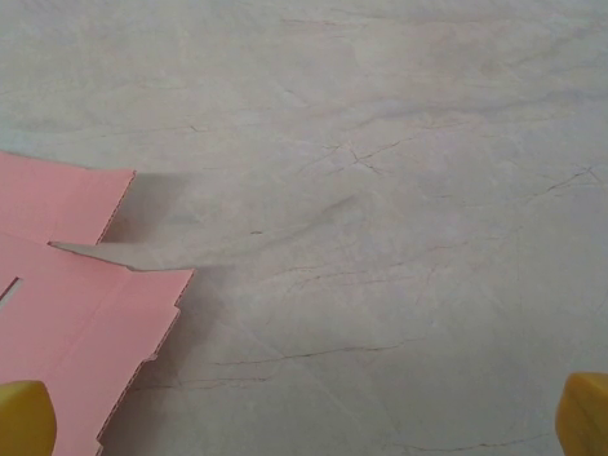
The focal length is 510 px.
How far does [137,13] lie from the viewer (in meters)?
0.346

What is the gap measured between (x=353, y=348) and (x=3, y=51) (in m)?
0.311

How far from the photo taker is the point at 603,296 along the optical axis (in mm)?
181

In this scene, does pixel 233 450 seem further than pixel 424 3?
No

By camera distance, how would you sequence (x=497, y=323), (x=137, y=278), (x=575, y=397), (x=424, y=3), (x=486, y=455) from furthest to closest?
(x=424, y=3)
(x=137, y=278)
(x=497, y=323)
(x=486, y=455)
(x=575, y=397)

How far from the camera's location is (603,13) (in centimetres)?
29.3

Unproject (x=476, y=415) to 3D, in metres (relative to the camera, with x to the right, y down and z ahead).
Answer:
(0.054, 0.058, 0.159)

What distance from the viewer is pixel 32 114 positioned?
0.282 m

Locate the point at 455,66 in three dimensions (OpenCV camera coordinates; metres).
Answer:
(0.082, -0.088, 0.274)

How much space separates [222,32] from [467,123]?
167mm

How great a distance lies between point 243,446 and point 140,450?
33mm

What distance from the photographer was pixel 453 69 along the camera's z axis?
272mm

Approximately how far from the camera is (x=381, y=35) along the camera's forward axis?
300 millimetres

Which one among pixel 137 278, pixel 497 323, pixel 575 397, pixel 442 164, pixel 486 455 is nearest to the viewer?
pixel 575 397

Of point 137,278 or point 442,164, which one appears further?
point 442,164

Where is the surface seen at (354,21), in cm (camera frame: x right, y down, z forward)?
(3.1, -12.9, 31.2)

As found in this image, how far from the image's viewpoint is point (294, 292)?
19.3cm

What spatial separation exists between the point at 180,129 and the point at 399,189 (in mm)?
118

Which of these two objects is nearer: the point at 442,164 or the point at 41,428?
the point at 41,428

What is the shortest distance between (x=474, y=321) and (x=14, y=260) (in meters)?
0.189

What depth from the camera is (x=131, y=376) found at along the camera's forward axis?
0.172m

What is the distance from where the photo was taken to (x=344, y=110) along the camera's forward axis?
0.849ft

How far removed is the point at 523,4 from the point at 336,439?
28.1cm
